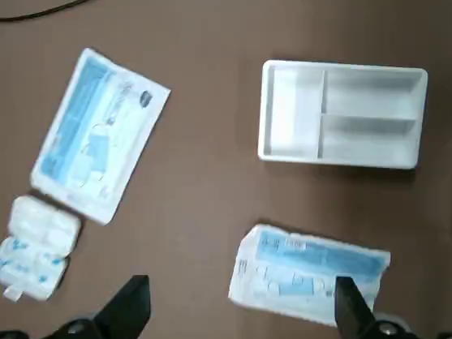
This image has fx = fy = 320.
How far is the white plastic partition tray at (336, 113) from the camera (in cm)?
47.2
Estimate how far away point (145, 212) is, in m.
0.525
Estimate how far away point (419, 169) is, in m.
0.496
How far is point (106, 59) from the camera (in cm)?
49.4
